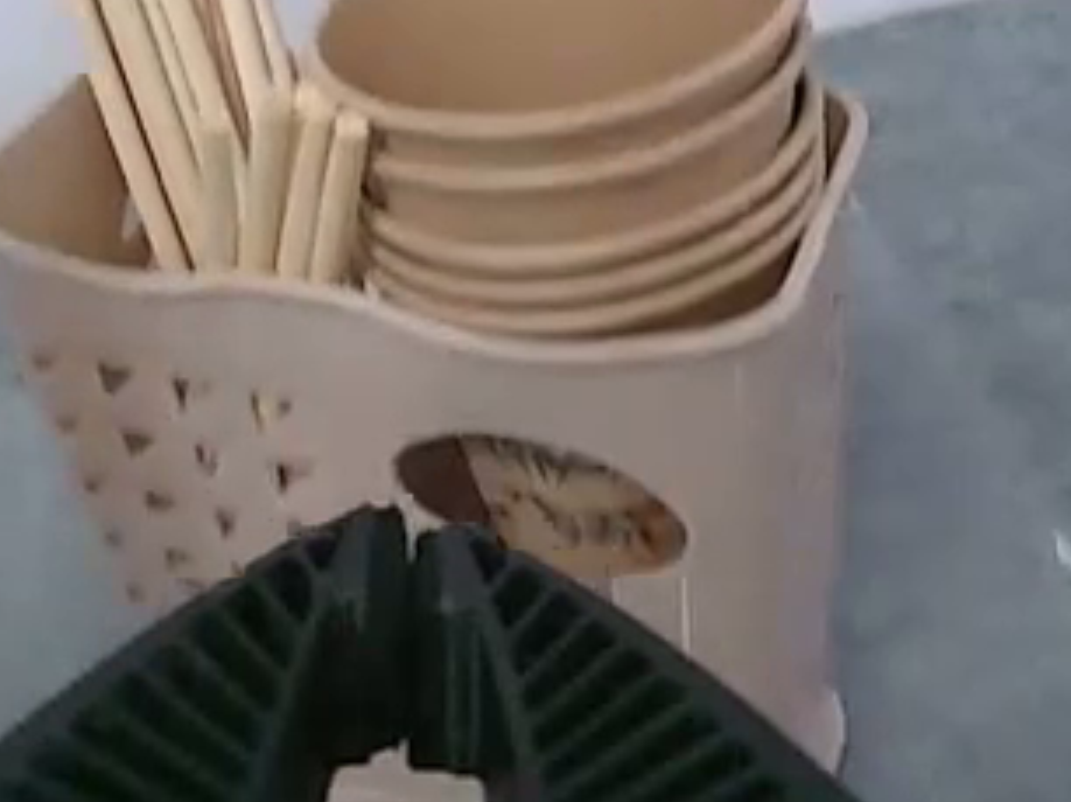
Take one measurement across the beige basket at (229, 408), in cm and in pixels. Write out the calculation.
True size ≈ 14.1 cm
Edges: (39, 400), (836, 432)
Apparent size = sqrt((836 - 39)^2 + (432 - 400)^2) = 798 px
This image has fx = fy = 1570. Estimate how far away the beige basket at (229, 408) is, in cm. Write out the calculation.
Distance from the camera = focal length * true size / apparent size = 1570 * 14.1 / 798 = 27.7 cm
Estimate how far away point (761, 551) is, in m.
0.25
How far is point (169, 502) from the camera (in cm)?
29.4
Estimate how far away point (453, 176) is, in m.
0.21
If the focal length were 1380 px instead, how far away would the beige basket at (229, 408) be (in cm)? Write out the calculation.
Distance from the camera = focal length * true size / apparent size = 1380 * 14.1 / 798 = 24.4 cm
